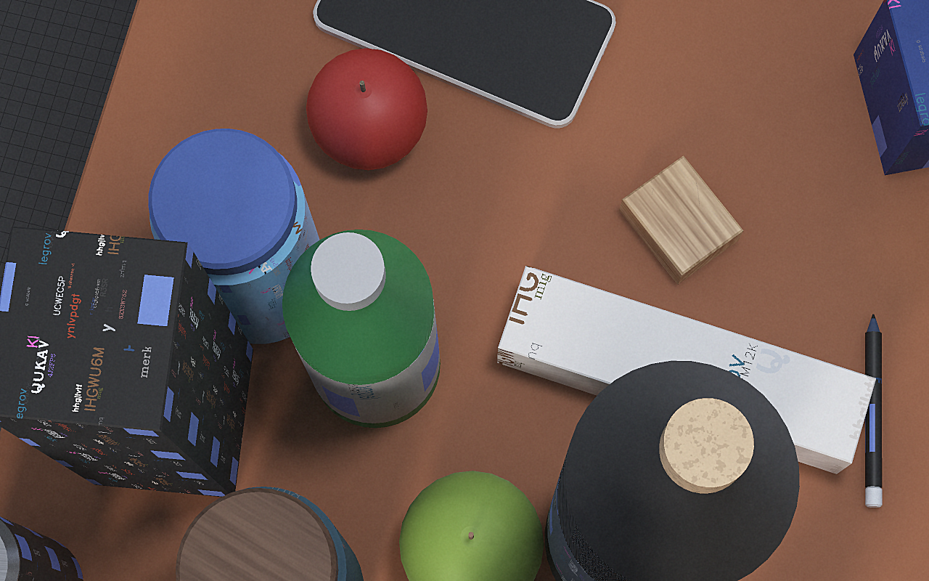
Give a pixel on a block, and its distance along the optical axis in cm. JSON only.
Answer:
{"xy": [680, 220], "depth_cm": 90.2}

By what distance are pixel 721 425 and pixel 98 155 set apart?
1.529ft

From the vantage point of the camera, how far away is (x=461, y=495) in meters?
0.831

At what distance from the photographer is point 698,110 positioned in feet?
3.083

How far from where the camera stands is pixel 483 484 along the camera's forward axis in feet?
2.748

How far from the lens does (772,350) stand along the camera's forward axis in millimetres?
868

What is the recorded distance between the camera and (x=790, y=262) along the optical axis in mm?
919

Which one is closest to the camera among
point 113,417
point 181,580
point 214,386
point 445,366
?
point 113,417

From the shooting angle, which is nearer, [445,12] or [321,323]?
[321,323]

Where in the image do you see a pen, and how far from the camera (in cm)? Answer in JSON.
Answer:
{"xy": [874, 417], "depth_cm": 89.1}

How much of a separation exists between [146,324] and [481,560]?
21.4 centimetres

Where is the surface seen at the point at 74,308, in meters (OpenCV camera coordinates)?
(-0.156, 0.007, 0.700)

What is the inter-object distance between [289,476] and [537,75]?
250 mm

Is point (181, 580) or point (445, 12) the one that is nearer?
point (181, 580)

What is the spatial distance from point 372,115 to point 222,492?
0.203 meters

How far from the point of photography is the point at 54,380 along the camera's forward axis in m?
0.693

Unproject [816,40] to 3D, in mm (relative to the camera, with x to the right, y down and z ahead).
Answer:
(190, -135, 949)

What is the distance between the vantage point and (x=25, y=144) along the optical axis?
1681mm

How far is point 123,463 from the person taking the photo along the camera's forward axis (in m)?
0.798
